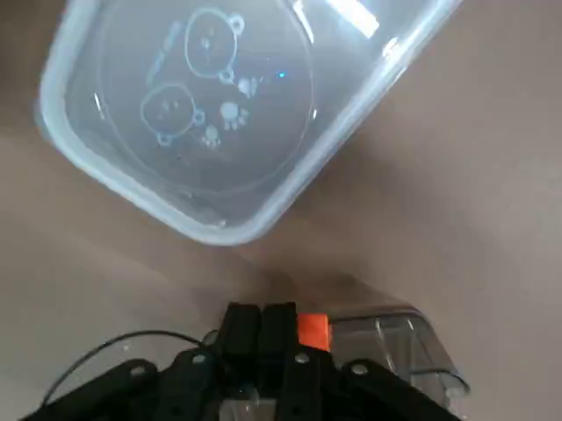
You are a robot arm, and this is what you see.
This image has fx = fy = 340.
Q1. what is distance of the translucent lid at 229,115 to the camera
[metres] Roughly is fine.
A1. approximately 0.14 metres

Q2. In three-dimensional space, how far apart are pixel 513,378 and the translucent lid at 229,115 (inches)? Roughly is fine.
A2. approximately 9 inches

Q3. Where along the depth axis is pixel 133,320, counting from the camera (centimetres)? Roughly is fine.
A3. approximately 20 centimetres

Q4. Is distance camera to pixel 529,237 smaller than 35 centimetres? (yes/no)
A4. yes

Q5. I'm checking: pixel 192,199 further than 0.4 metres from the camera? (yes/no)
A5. no

